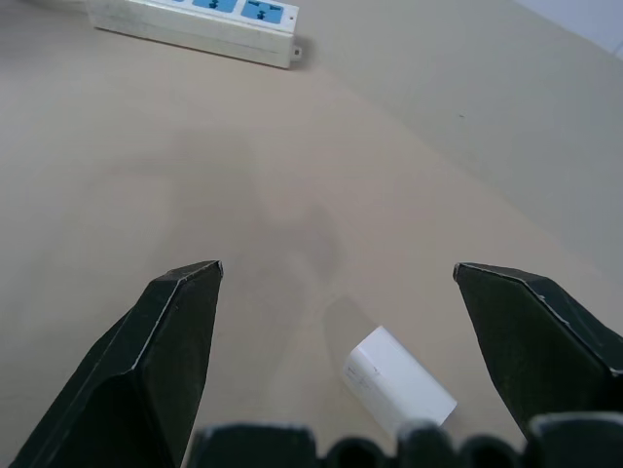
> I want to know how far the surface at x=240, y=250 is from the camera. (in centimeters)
around 23 cm
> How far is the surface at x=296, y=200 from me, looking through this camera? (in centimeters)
around 27 cm
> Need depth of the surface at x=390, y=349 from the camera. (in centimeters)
around 18 cm
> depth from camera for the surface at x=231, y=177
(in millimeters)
around 265 mm
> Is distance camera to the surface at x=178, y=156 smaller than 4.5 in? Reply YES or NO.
NO
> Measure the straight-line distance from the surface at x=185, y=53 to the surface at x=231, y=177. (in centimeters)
around 15 cm
